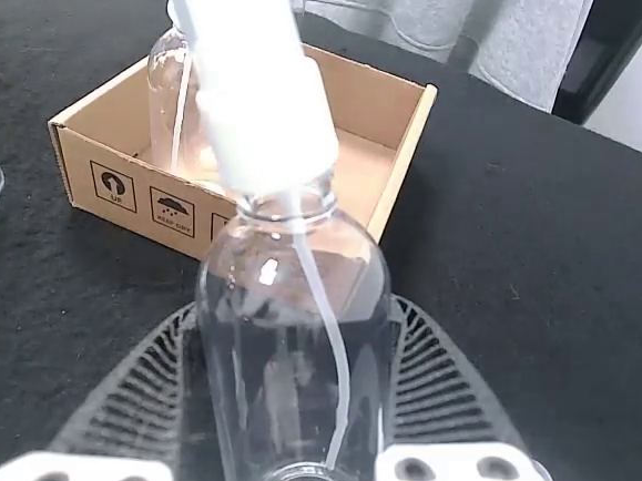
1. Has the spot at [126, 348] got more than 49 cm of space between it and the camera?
no
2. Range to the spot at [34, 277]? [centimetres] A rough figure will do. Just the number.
22
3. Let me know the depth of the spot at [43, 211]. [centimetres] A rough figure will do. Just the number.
24
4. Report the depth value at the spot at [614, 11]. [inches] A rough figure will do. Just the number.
49
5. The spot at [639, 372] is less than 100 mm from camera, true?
no
